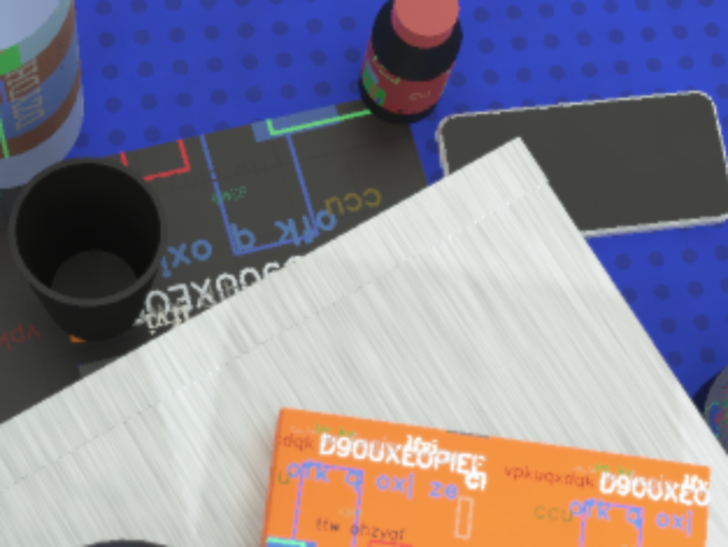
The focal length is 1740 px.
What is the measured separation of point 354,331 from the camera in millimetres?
522

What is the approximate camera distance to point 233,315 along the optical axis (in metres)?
0.519

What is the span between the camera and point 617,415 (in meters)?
0.524

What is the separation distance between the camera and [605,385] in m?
0.526

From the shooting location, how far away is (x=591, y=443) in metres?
0.520

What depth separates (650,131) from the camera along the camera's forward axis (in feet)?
2.966

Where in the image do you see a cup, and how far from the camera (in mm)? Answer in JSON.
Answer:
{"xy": [89, 243], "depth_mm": 844}
